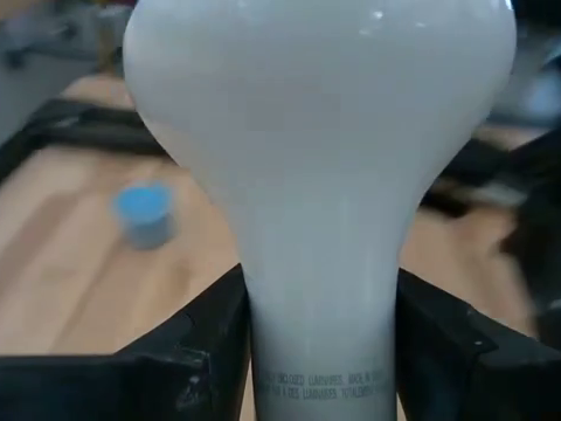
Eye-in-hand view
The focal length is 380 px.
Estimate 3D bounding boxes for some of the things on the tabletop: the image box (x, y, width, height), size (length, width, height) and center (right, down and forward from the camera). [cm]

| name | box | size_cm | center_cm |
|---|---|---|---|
| blue plastic cap | [113, 184, 59, 65] | [4.7, 3.6, 3.8] | [-11.9, 0.9, 33.8] |

